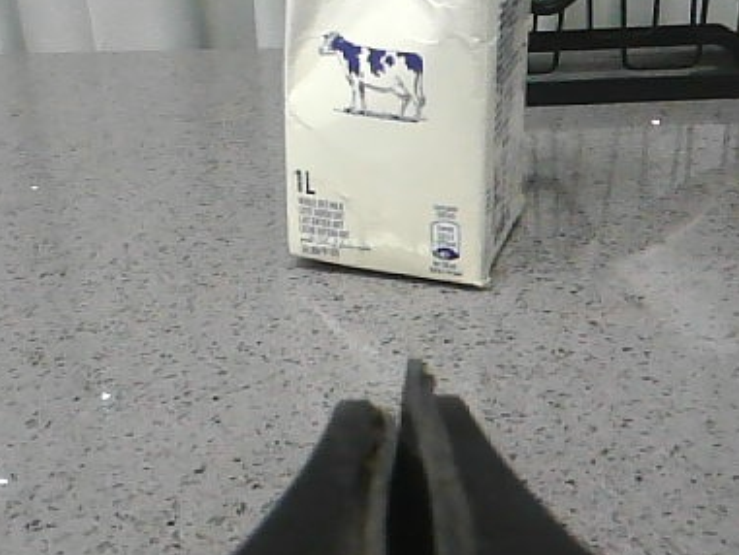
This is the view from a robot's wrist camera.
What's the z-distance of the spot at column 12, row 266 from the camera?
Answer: 37.4 cm.
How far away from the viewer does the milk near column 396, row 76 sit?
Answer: 30.9 cm.
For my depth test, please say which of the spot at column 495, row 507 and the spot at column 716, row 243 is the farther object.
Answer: The spot at column 716, row 243.
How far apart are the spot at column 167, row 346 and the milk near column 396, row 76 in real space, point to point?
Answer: 11.5 cm.
